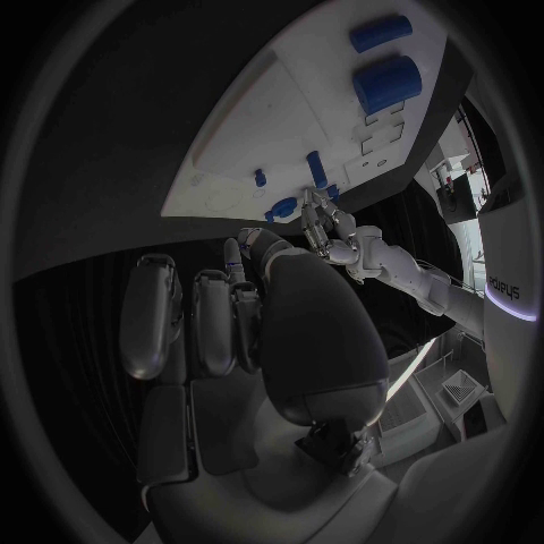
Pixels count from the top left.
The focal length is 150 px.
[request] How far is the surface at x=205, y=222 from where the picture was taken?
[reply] 28.4 cm
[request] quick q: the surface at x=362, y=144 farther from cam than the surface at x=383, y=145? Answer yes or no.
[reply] no
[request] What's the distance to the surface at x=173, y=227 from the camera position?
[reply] 24.2 cm
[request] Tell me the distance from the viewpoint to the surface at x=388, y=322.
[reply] 103.3 cm
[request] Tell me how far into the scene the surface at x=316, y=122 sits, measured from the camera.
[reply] 12.1 cm
